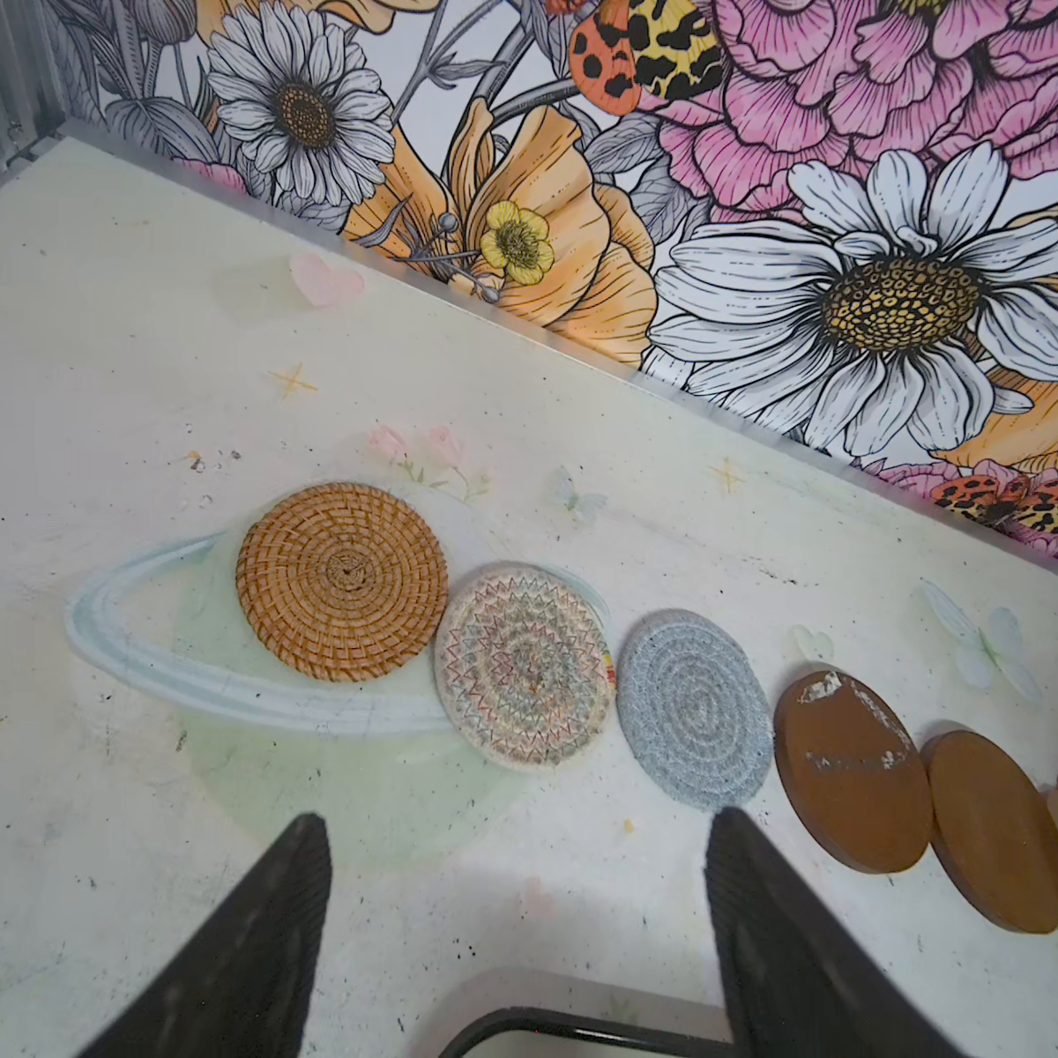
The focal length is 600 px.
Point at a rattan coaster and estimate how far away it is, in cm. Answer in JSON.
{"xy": [341, 560], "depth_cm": 32.1}
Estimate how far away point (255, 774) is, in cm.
26.2
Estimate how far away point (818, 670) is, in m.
0.409
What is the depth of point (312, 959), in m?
0.088
